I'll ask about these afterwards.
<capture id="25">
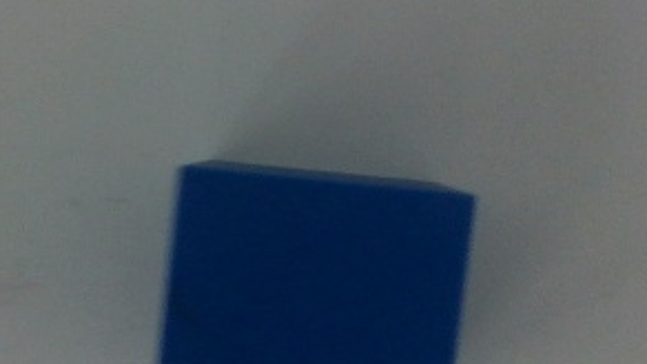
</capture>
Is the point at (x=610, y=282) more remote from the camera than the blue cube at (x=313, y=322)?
yes
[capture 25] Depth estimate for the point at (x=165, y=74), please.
Roughly 210 millimeters.
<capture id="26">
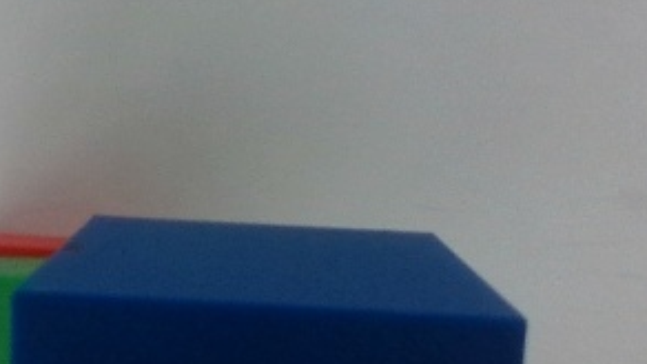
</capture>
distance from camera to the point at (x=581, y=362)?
About 296 millimeters.
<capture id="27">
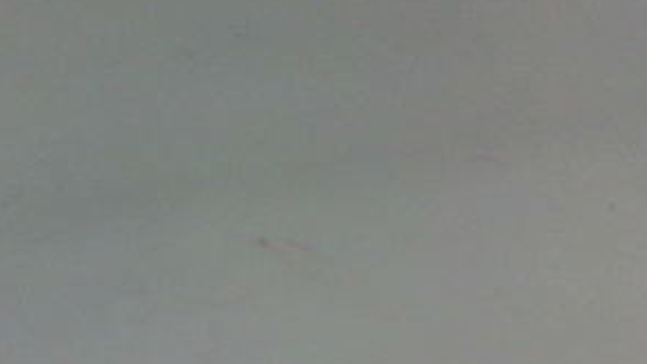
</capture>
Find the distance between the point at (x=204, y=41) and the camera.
565 millimeters, roughly.
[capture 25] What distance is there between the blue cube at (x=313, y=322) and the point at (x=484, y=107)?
About 72 millimeters.
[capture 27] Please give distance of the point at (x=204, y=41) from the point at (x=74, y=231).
That's roughly 136 millimeters.
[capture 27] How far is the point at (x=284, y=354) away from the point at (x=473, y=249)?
The distance is about 102 millimeters.
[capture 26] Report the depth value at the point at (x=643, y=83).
Looks like 302 millimeters.
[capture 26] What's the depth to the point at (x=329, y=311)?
Close to 105 millimeters.
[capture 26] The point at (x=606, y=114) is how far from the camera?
About 301 millimeters from the camera.
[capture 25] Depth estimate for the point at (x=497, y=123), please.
Roughly 212 millimeters.
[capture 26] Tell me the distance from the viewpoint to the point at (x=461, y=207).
It's 297 millimeters away.
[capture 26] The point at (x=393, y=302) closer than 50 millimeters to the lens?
no
